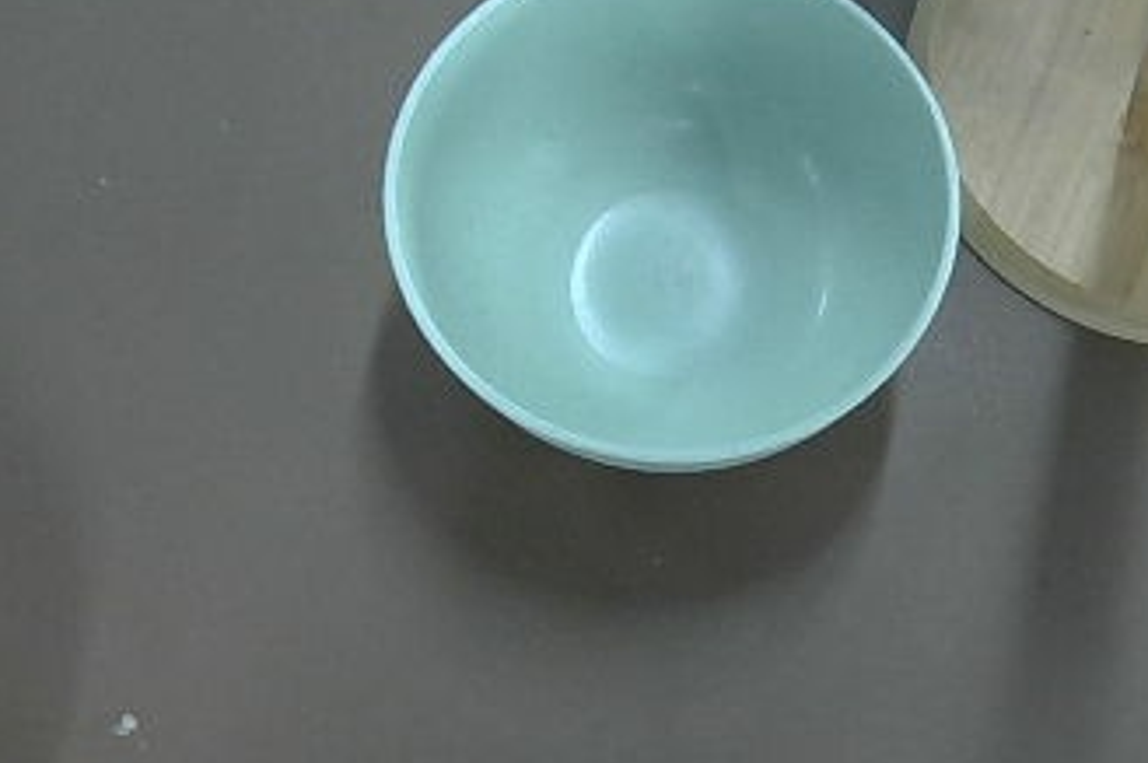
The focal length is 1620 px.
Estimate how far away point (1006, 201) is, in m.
0.432
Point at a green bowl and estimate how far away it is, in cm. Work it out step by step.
Pixel: (673, 169)
Endpoints: (477, 8), (866, 397)
Span in pixels = sqrt((866 - 477)**2 + (397 - 8)**2) = 550 px
Physical span ~ 13.3 cm
Depth = focal length * physical span / span in pixels = 1620 * 13.3 / 550 = 39.2 cm
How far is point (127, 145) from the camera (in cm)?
43.6
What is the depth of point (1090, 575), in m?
0.414
